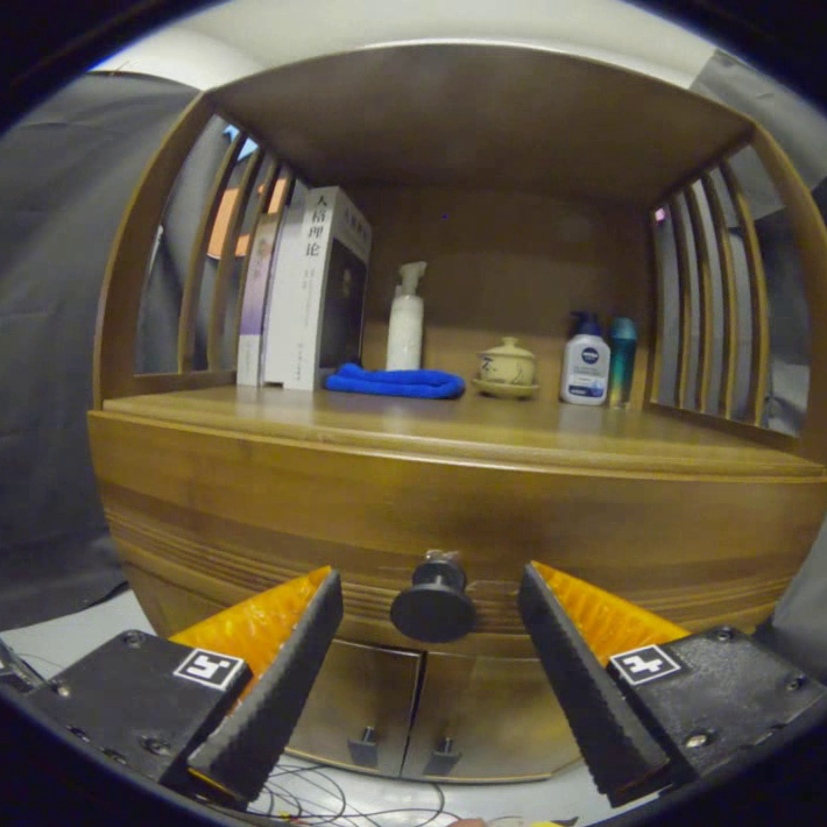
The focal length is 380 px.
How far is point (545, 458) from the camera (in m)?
0.171
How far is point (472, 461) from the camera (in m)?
0.172
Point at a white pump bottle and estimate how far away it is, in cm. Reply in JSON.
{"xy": [404, 320], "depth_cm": 47.1}
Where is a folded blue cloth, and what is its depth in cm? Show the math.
Location: (395, 381)
Opposite edges: (329, 376), (465, 387)
Size in pixels = sqrt((465 - 329)^2 + (387 - 376)^2) = 136 px
Real size ≈ 14.3 cm
Depth = focal length * real size / size in pixels = 380 * 14.3 / 136 = 40.0 cm
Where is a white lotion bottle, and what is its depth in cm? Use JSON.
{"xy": [585, 365], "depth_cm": 46.5}
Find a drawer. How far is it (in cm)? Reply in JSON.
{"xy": [466, 524], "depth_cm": 17.4}
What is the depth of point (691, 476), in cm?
15.9
